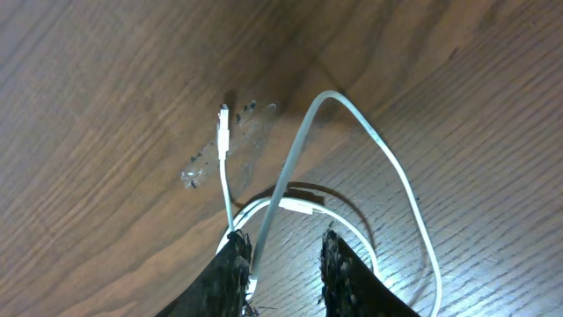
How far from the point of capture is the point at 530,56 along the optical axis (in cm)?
13.9

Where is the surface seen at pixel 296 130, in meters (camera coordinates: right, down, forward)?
(0.010, -0.016, 0.171)

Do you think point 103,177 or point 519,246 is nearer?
point 519,246

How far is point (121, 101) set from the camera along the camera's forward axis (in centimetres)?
19.8

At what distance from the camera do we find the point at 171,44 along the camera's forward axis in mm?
184

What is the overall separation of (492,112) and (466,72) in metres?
0.024

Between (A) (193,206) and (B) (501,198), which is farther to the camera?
(A) (193,206)

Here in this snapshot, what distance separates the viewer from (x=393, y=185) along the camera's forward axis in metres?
0.162

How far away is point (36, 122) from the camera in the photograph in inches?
8.63

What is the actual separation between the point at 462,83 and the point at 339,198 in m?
0.089

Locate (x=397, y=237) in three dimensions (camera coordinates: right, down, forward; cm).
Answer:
(6.9, 4.7, 16.5)

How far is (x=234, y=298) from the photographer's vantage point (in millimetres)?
77

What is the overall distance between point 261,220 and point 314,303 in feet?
0.208

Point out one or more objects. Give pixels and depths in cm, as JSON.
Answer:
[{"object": "white plug", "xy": [223, 131], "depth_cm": 18.2}]

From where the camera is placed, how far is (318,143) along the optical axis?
169mm

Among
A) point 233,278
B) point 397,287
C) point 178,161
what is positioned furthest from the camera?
point 178,161

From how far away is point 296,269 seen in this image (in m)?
0.183

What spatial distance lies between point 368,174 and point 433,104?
0.051 m
